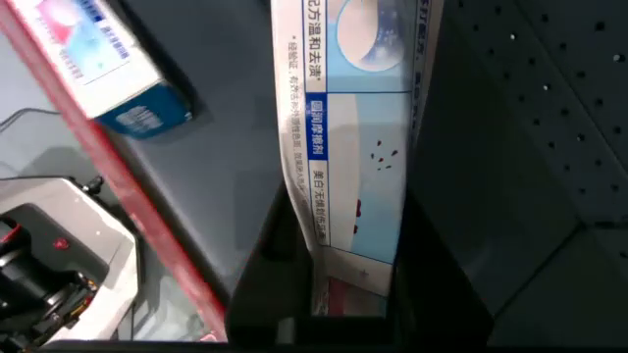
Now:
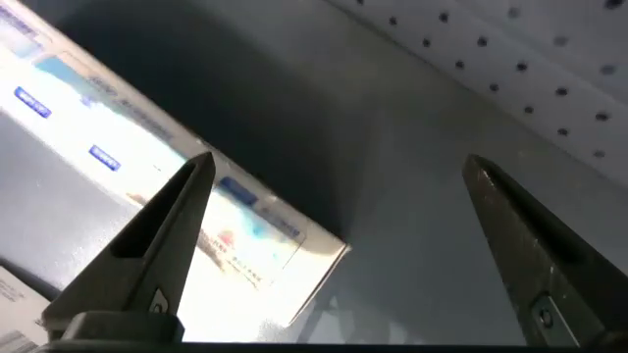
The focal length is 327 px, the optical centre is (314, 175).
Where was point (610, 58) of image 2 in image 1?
[563, 38]
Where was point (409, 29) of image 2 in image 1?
out of view
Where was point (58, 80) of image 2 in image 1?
out of view
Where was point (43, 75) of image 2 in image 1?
out of view
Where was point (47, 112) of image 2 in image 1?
out of view
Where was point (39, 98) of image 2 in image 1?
out of view
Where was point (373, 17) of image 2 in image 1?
out of view
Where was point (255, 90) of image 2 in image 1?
out of view
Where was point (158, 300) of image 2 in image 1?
on the gripper
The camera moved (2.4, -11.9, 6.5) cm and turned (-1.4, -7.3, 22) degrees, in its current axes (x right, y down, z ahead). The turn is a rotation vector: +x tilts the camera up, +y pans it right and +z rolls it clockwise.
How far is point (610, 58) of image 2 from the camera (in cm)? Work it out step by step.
Same point in image 1: (563, 38)
Lens distortion: small
Without the rotation = (563, 38) rotated by (1.4, 7.3, -22) degrees = (556, -88)
Shift in y = -88 − 58 = -146 px
Pixels from centre = -88 − 175 = -263 px
Depth = (focal length × move down − pixels from centre × move ahead) ÷ shift = (327 × (-11.9) − (-263) × 6.5) ÷ (-146) = (-3891.3 − (-1709.5)) ÷ (-146) = -2181.8 ÷ (-146) = 14.9 cm
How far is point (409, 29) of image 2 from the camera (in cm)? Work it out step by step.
Same point in image 1: out of view, so can't triangulate
Estimated depth ≈ 19.3 cm
